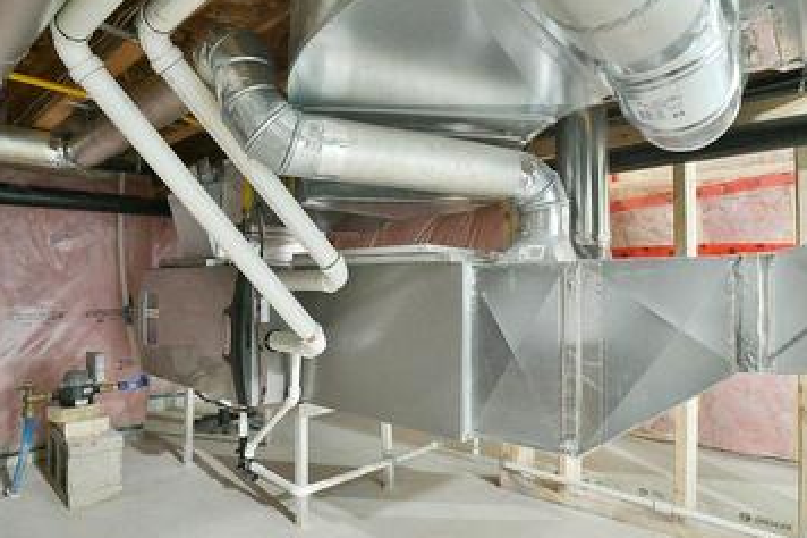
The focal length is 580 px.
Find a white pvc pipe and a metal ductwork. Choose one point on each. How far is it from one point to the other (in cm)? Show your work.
White pvc pipe: at (189, 194), depth ≈ 155.6 cm
Metal ductwork: at (377, 150), depth ≈ 146.5 cm
Offset across the image ≈ 52.2 cm
Depth offset = 155.6 − 146.5 = 9.1 cm
Straight-line distance = √(offset across the image² + depth offset²) = √(52.2² + 9.1²) = 53.0 cm
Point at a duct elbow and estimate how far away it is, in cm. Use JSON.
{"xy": [252, 96], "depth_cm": 137.2}
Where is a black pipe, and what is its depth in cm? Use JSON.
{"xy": [758, 137], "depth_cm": 188.5}
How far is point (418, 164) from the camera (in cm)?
151.9
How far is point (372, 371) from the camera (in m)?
1.722
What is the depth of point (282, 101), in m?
1.382
